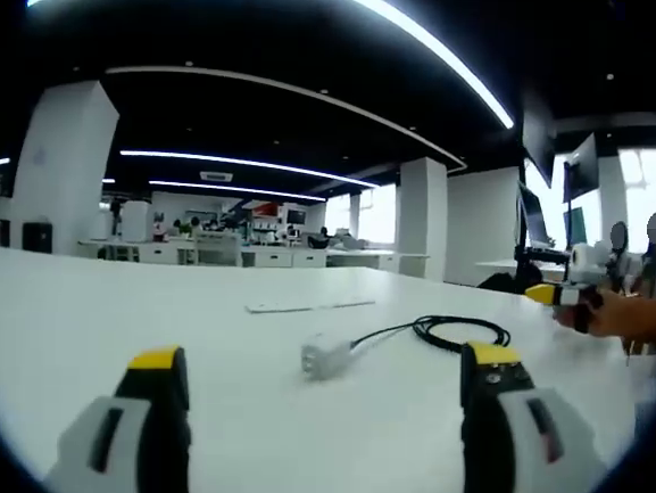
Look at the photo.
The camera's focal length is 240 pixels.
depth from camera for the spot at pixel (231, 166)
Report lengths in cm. About 520 centimetres.
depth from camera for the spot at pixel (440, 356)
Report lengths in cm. About 27 centimetres.
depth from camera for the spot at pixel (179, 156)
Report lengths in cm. About 405 centimetres.
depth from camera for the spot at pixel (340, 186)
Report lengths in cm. About 607 centimetres.
